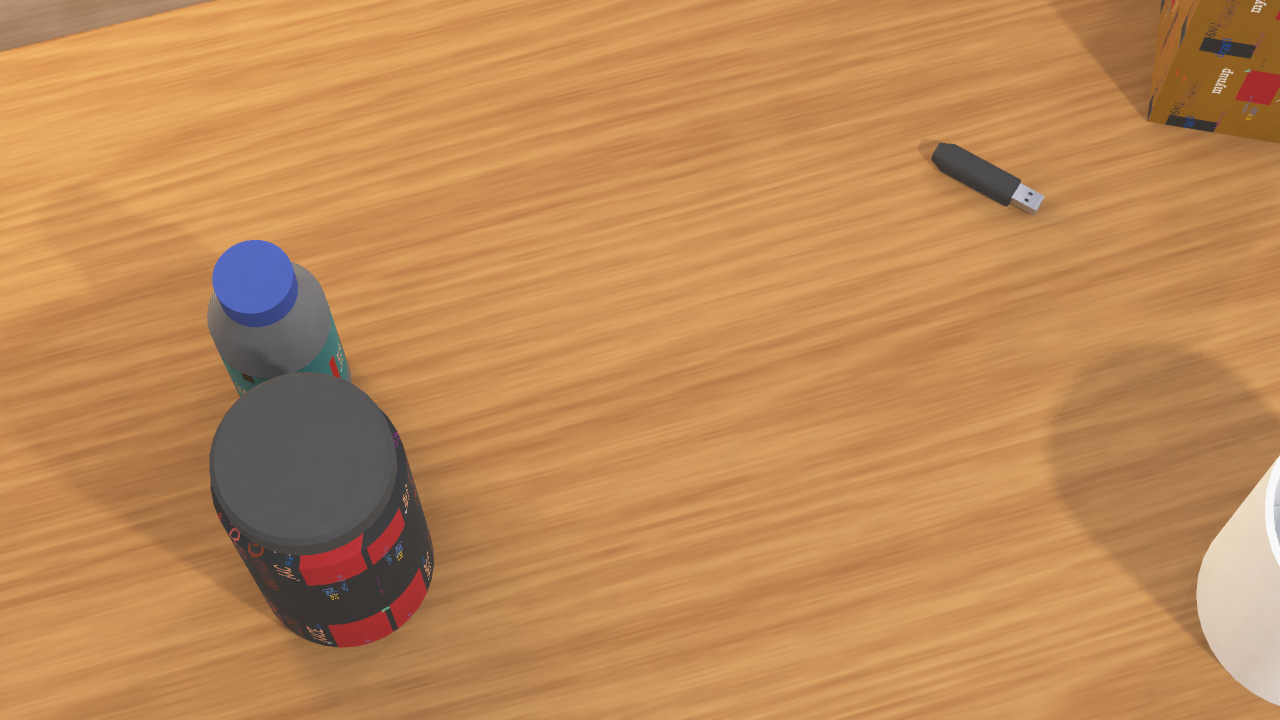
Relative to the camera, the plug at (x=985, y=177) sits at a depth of 95.8 centimeters.
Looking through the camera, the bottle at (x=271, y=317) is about 83.6 centimeters away.
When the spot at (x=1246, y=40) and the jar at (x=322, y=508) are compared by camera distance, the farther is the spot at (x=1246, y=40).
